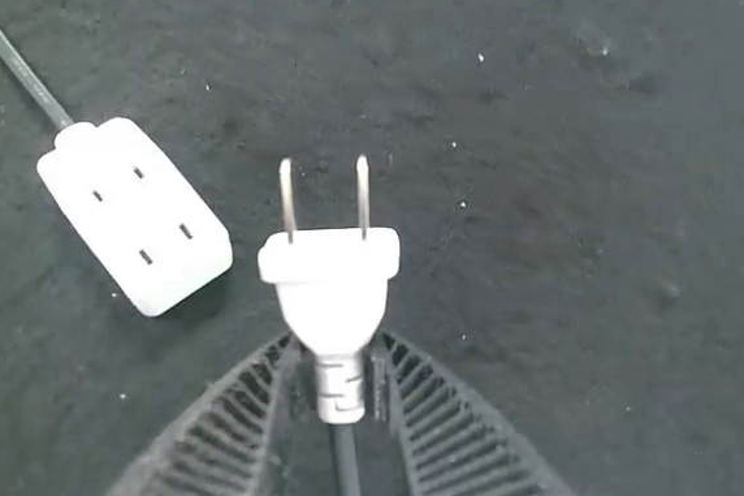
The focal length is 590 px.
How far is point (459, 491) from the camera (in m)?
0.086
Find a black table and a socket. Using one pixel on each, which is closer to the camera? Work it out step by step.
Black table: at (598, 160), depth ≈ 22.2 cm
Socket: at (133, 212), depth ≈ 15.2 cm
Depths: 15.2 < 22.2
Answer: socket
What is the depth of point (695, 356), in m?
0.204
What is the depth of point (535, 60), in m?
0.231
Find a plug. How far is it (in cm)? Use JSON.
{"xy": [329, 277], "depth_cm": 10.9}
